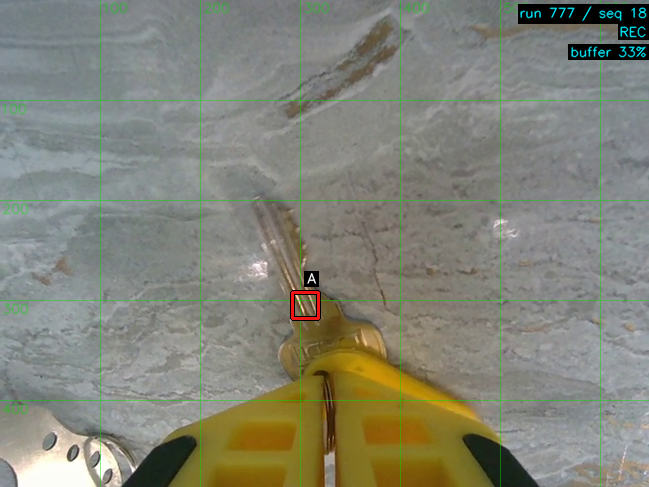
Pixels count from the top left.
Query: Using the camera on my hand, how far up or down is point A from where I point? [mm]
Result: 21 up
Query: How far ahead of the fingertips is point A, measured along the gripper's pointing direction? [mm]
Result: 5
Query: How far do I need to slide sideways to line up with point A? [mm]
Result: 6 left
